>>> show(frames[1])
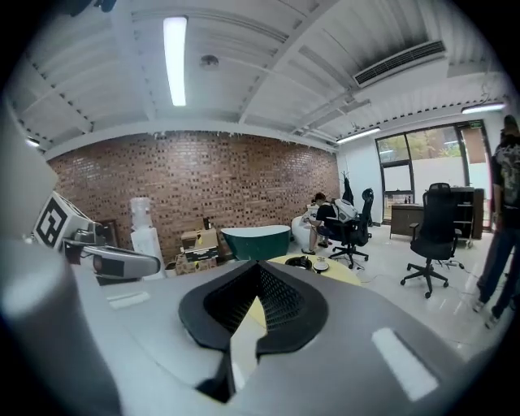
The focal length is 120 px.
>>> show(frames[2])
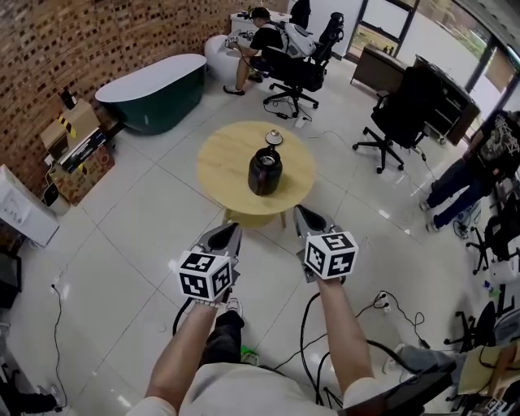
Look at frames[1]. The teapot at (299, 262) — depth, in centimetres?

Approx. 42 centimetres.

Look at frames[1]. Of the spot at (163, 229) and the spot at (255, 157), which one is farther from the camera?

The spot at (255, 157).

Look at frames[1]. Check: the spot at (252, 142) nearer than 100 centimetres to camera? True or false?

False.

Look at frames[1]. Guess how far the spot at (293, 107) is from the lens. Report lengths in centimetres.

Approx. 210 centimetres.

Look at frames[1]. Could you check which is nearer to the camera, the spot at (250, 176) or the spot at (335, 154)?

The spot at (250, 176).

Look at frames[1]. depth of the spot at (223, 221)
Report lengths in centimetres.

Approx. 220 centimetres.

